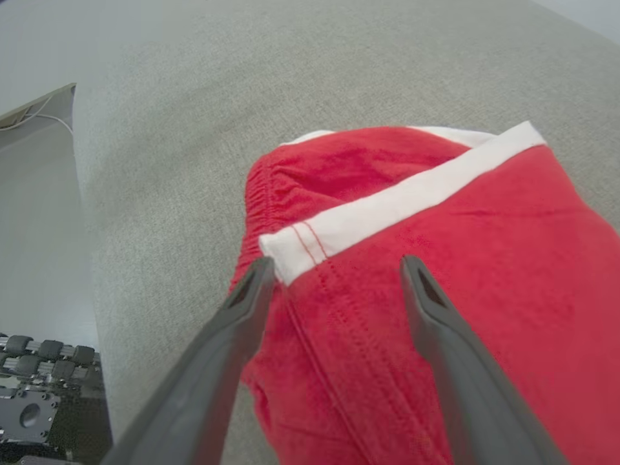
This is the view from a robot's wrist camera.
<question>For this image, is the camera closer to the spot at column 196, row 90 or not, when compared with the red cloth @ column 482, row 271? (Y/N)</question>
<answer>N</answer>
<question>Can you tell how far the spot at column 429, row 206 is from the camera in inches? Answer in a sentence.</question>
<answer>The spot at column 429, row 206 has a depth from the camera of 5.1 inches.</answer>
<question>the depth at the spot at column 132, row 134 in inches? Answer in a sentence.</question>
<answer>The spot at column 132, row 134 sits 10.0 inches from the camera.</answer>
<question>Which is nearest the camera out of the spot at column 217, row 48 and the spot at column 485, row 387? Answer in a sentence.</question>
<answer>Out of the spot at column 217, row 48 and the spot at column 485, row 387, closest to the camera is the spot at column 485, row 387.</answer>
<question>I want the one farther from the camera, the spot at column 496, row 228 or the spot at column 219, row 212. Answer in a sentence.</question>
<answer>Measured from the camera, the farther of the spot at column 496, row 228 and the spot at column 219, row 212 is the spot at column 219, row 212.</answer>
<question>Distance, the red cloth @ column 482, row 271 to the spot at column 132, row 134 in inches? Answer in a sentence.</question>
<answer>As the crow flies, the red cloth @ column 482, row 271 to the spot at column 132, row 134 is 10.3 inches.</answer>
